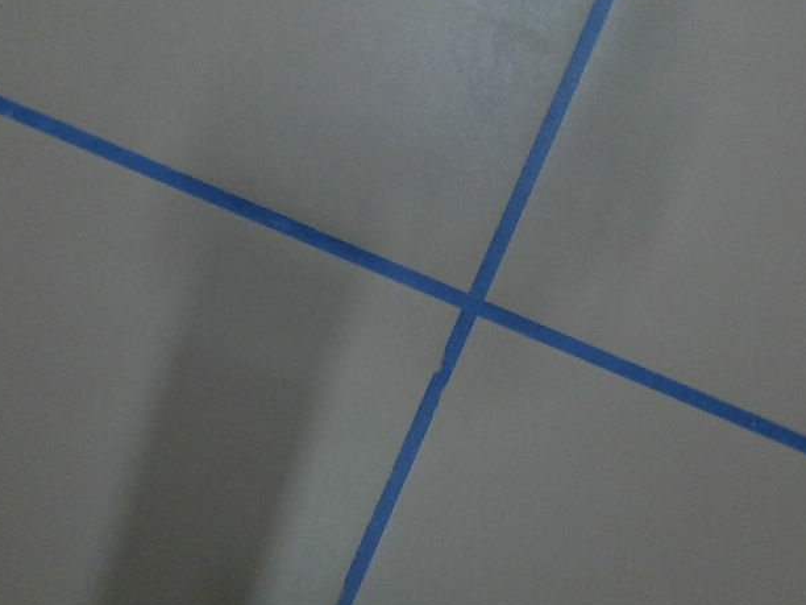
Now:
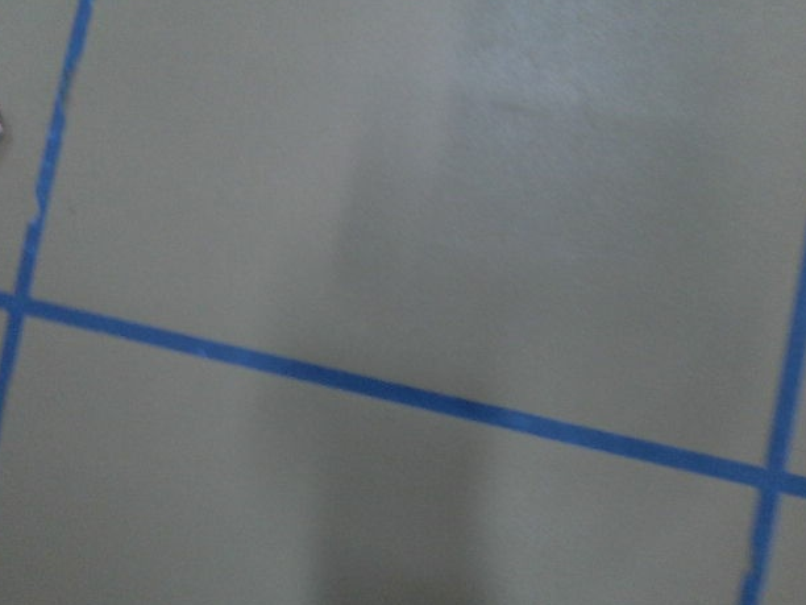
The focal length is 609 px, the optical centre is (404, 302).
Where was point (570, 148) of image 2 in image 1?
out of view
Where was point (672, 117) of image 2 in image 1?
out of view
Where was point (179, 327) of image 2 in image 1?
out of view
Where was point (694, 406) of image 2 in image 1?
[423, 231]
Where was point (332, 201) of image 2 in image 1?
out of view
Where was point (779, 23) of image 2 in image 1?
out of view
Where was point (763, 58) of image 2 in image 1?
out of view
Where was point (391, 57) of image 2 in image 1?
out of view
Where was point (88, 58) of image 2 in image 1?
out of view
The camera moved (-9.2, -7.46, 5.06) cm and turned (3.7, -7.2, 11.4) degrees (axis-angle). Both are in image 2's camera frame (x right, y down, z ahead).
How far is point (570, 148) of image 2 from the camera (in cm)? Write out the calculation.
In image 1: out of view, so can't triangulate
Depth by eye ≈ 30.7 cm
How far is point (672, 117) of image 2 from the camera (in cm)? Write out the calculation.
In image 1: out of view, so can't triangulate
Depth by eye ≈ 30.1 cm
